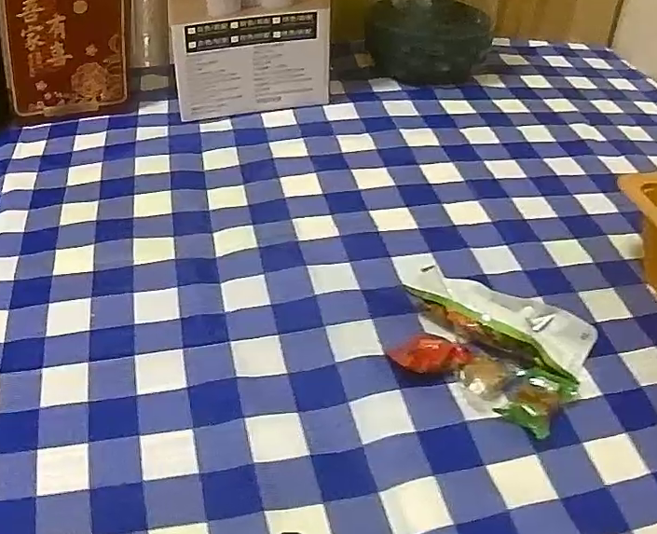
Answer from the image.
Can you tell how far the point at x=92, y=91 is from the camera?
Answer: I'd say 22.9 inches.
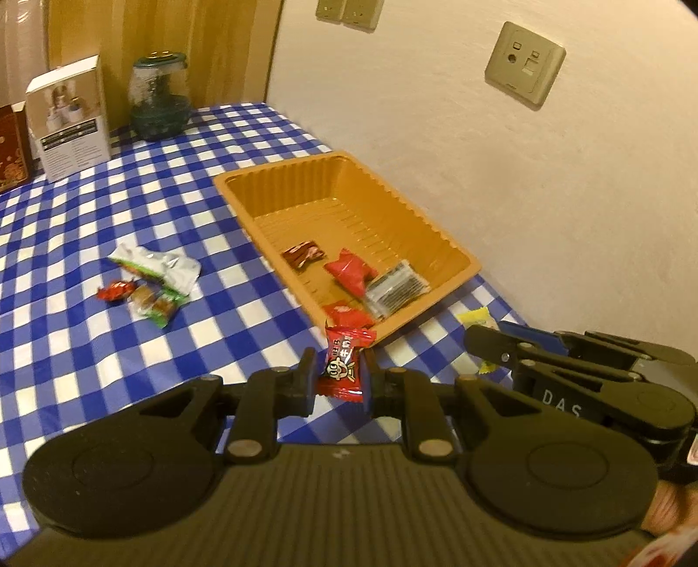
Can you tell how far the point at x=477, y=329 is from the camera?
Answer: I'd say 7.1 inches.
